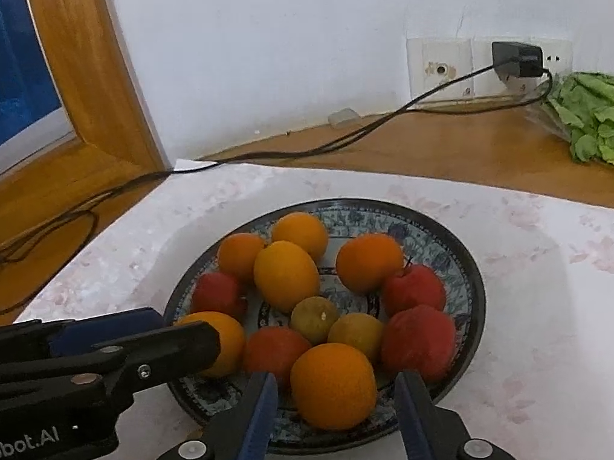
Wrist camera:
Query: need width of the orange @ (x=332, y=380)
Round it. Reply in plain English.
Result: I'd estimate 3 centimeters.
Query: The blue patterned plate or the orange @ (x=332, y=380): which one is nearer the camera? Reply in plain English.
Result: The closer one is the orange.
